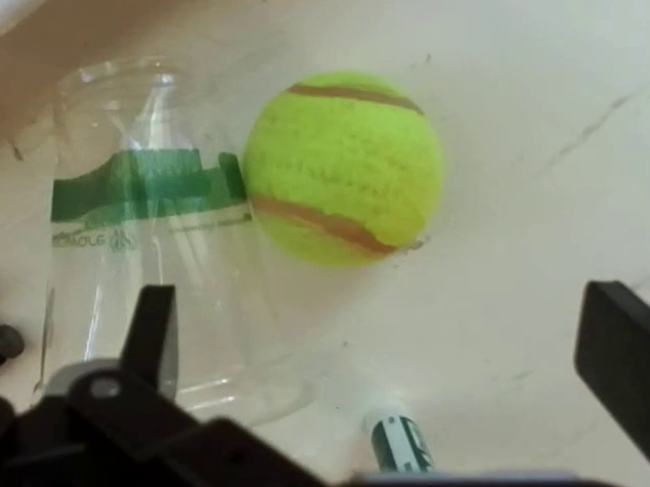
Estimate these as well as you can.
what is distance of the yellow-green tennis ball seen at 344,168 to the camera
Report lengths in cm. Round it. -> About 21 centimetres from the camera.
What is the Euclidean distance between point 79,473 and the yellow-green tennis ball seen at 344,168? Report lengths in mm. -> About 122 millimetres, straight-line.
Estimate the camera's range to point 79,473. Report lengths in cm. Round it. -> The camera is 11 centimetres from point 79,473.
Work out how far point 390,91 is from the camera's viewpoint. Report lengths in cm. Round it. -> Estimated at 23 centimetres.
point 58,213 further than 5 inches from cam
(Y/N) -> Y.
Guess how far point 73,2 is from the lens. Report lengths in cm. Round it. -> 26 centimetres, roughly.
